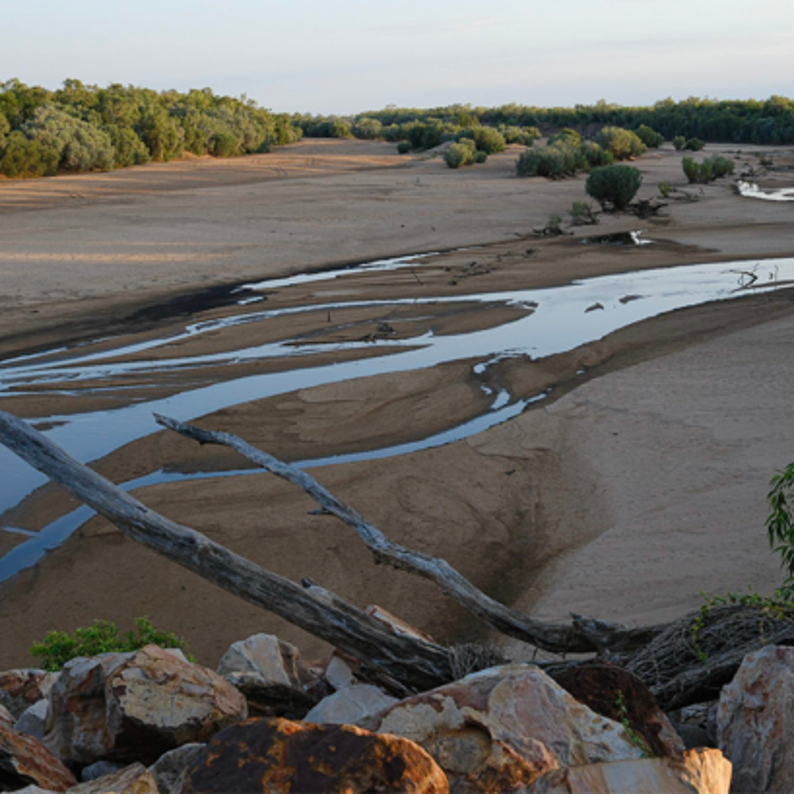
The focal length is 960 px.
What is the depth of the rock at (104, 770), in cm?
488.5
